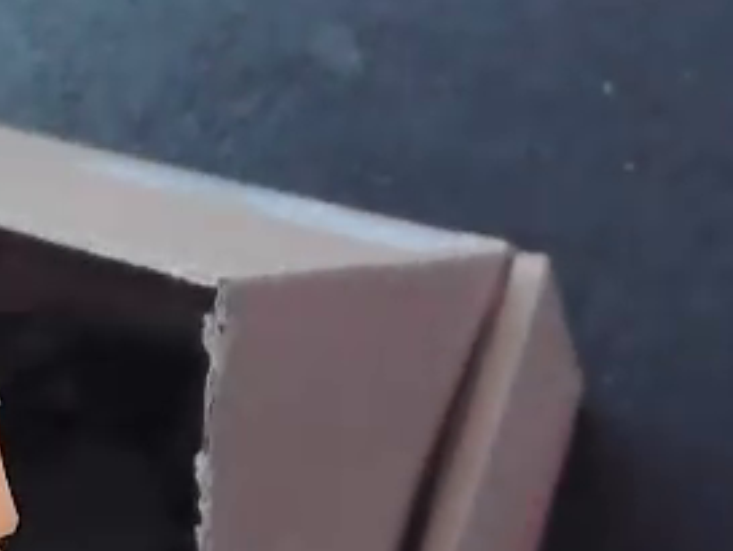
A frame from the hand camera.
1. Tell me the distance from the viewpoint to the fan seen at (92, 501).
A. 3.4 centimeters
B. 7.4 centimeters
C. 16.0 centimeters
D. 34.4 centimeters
D
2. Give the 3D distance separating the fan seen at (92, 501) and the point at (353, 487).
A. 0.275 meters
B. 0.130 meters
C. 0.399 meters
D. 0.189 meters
B
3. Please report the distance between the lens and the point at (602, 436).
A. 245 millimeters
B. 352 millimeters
B
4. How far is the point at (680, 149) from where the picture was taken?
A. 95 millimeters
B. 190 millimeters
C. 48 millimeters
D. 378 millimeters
D
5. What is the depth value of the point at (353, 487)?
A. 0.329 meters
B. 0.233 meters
B
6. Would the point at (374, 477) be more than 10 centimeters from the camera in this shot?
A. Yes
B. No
A
